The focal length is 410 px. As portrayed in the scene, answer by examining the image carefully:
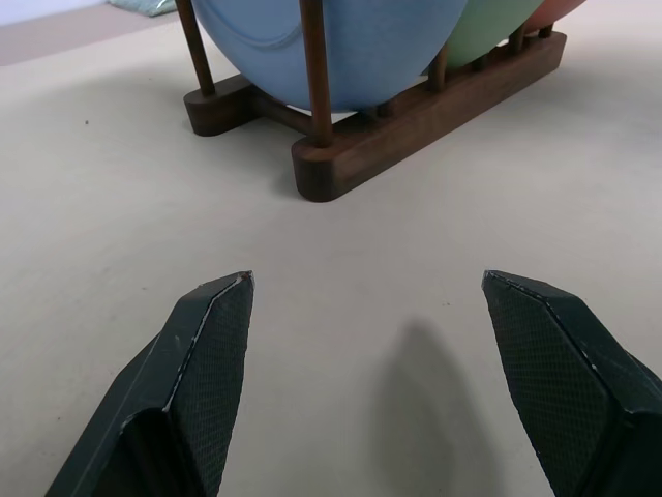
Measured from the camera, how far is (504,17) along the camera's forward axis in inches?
7.00

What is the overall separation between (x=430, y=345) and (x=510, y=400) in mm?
25

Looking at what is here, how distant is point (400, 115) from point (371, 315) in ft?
0.34

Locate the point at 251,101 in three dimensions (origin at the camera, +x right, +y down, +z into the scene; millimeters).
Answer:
(-45, -84, 232)

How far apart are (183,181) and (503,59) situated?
187mm

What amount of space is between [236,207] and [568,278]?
0.13m

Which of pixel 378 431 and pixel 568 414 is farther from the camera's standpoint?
pixel 378 431

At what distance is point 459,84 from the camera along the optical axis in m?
0.21

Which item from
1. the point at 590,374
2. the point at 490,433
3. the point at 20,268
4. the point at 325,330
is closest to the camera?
the point at 590,374

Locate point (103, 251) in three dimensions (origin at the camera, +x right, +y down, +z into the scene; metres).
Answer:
(-0.088, 0.001, 0.158)

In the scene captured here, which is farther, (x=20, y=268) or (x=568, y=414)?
(x=20, y=268)

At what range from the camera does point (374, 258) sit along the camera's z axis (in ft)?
0.48

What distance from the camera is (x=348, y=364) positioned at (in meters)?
0.11

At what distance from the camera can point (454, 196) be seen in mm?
171

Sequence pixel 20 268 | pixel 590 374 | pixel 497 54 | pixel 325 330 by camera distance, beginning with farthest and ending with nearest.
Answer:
pixel 497 54, pixel 20 268, pixel 325 330, pixel 590 374

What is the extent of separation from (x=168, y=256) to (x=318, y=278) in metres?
0.06

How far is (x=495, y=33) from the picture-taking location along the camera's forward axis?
0.19 metres

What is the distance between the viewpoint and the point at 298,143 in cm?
17.4

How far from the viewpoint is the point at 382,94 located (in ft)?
0.56

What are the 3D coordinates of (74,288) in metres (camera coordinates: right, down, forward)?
(-0.091, 0.014, 0.144)

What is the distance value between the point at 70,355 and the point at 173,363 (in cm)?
8.0

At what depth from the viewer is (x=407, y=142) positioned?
191 millimetres
